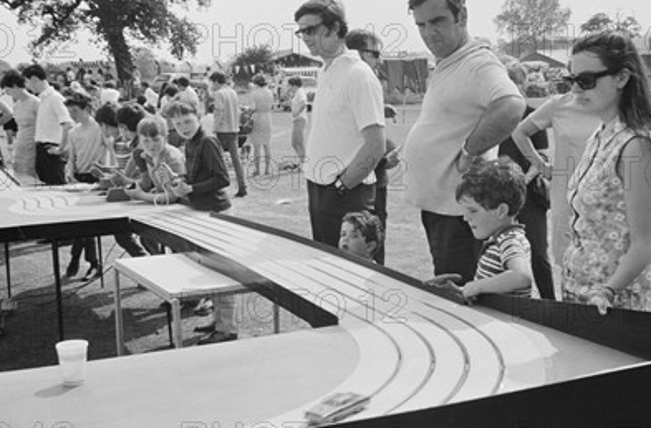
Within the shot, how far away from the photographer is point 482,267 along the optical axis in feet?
8.86

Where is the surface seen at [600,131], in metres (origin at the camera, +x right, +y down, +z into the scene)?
(0.86, -0.26, 2.51)

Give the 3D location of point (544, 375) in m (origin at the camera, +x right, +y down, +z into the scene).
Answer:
(0.50, 0.37, 1.84)

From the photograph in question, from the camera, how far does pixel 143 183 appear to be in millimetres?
5662

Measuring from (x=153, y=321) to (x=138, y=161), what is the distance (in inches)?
45.5

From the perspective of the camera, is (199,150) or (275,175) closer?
(199,150)

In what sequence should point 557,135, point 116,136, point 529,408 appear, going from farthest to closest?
point 116,136, point 557,135, point 529,408

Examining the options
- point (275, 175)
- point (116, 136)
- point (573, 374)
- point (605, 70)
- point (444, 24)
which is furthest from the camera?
point (275, 175)

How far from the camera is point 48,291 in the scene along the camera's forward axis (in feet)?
21.8

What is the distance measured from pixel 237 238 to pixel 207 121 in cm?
1021

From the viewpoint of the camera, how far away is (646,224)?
2274 millimetres

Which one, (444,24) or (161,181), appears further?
(161,181)

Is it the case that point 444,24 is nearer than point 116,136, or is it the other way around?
point 444,24

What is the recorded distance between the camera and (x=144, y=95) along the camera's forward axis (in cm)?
1717

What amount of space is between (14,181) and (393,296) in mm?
5095

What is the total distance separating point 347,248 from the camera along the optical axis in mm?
3612

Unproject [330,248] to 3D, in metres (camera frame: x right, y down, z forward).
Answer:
(0.02, 0.14, 3.32)

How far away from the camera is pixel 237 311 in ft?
19.2

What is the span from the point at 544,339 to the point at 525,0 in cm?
5072

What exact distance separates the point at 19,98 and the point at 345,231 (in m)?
6.03

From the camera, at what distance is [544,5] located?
47.4 m

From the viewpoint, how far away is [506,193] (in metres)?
2.68

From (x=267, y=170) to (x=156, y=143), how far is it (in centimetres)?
817
